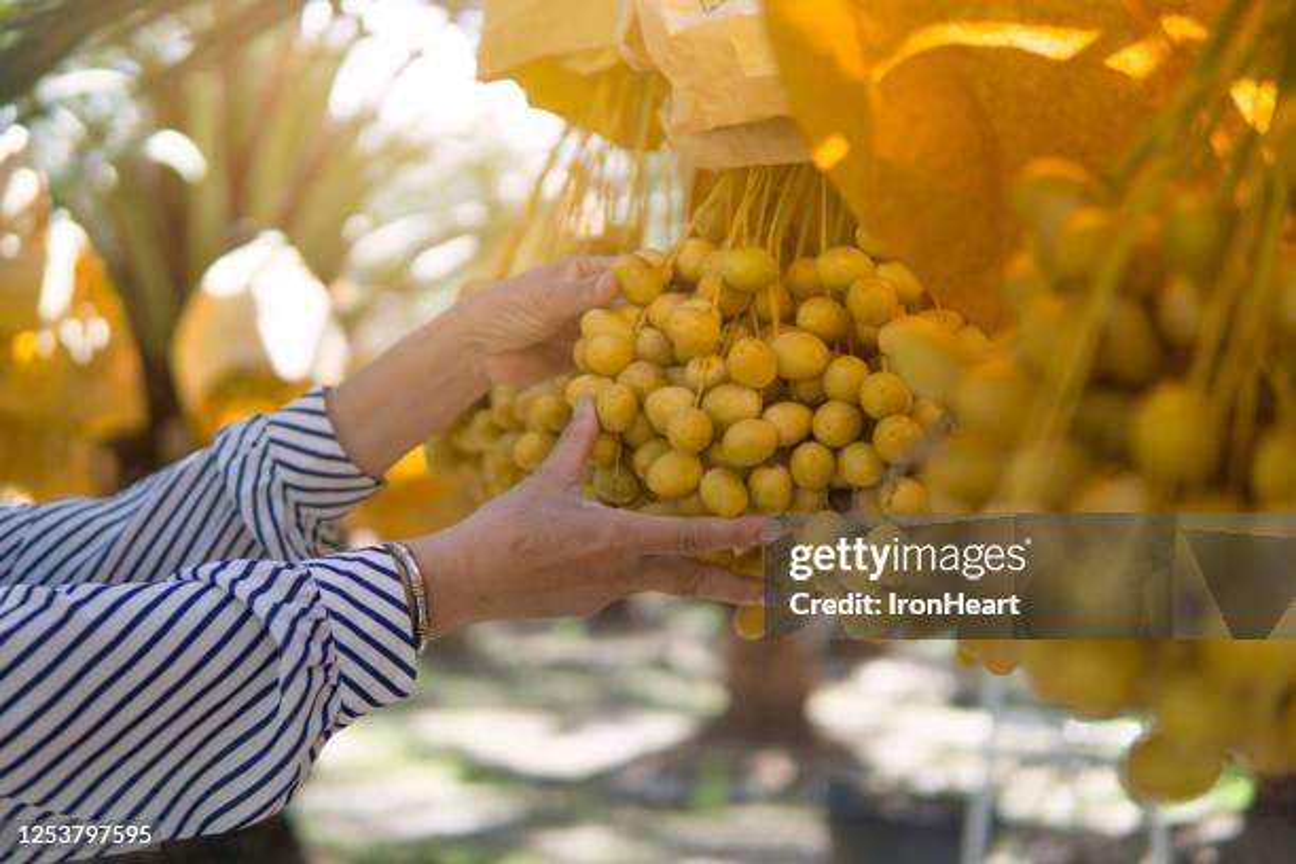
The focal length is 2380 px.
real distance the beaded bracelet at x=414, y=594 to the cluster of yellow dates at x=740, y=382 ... 0.23m
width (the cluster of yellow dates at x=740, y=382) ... 0.28m
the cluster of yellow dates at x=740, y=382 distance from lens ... 1.16m
